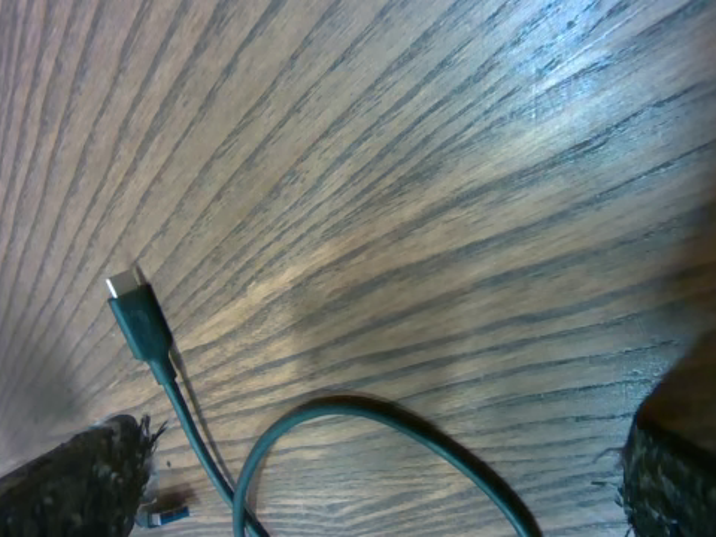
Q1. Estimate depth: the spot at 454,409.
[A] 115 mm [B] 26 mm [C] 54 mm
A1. [A]

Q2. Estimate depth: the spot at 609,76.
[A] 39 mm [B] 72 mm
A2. [B]

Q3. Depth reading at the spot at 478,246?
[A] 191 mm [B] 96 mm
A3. [B]

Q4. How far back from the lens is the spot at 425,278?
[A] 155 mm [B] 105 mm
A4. [B]

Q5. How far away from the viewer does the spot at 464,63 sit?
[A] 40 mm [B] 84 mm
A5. [B]

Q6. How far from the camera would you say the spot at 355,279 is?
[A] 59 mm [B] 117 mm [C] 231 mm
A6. [B]

